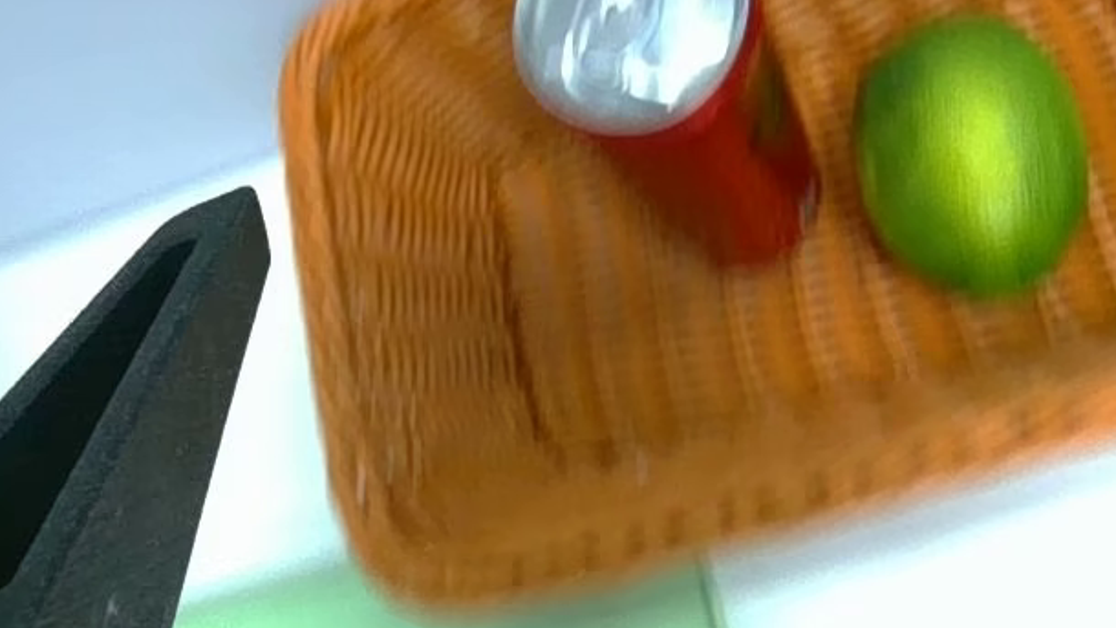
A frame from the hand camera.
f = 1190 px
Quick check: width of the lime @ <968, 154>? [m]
0.063 metres

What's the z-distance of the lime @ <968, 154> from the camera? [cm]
32.2 centimetres

